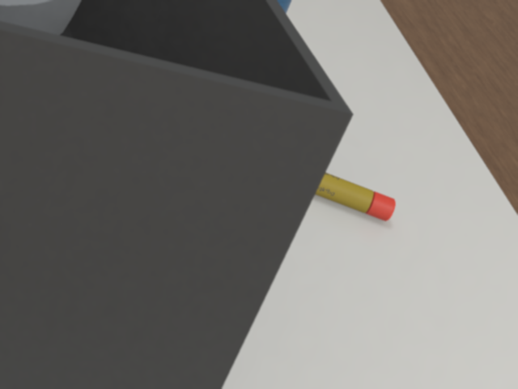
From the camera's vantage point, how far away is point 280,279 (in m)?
0.434

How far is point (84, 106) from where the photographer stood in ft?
0.844

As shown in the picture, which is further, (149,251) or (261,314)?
(261,314)

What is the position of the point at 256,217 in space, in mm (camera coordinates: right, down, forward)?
(-1, 6, 290)

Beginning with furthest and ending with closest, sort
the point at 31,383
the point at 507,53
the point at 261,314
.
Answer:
the point at 507,53, the point at 261,314, the point at 31,383

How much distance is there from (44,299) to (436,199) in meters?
0.313

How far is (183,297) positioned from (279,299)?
4.95 inches

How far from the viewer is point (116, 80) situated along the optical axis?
0.839 ft

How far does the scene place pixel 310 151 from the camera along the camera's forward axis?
283 millimetres

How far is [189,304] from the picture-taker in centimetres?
30.1

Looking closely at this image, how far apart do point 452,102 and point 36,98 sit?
2.676 m

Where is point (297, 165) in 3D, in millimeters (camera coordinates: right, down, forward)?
(10, -8, 284)

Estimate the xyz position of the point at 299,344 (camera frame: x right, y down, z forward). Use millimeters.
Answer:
(15, 56, 400)

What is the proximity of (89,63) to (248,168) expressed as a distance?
53 millimetres

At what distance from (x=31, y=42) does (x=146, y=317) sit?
90 mm

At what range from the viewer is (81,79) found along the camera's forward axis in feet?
0.830

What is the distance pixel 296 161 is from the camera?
11.15 inches

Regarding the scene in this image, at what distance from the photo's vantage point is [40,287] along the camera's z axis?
28.4cm

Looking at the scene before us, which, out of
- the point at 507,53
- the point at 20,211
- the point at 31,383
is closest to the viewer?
the point at 20,211

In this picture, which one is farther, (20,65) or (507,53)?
(507,53)

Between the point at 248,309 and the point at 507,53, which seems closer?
the point at 248,309

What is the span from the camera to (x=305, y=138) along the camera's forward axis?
11.02 inches

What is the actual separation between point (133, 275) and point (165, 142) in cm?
4.2
